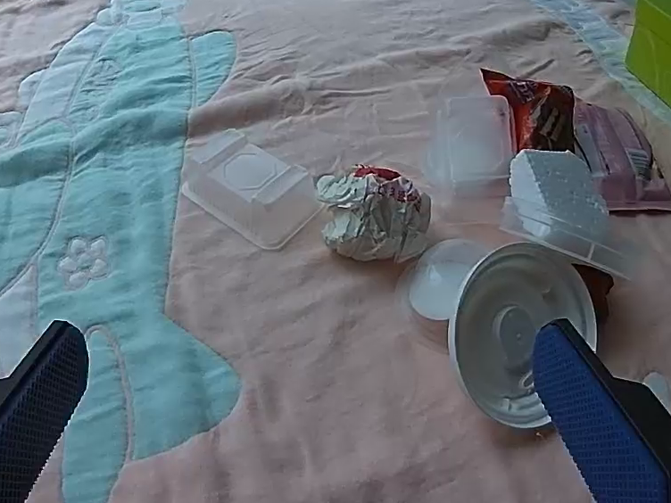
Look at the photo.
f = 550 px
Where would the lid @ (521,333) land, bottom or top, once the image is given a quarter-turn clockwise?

bottom

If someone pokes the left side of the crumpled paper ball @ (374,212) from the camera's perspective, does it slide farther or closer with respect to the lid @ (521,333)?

closer

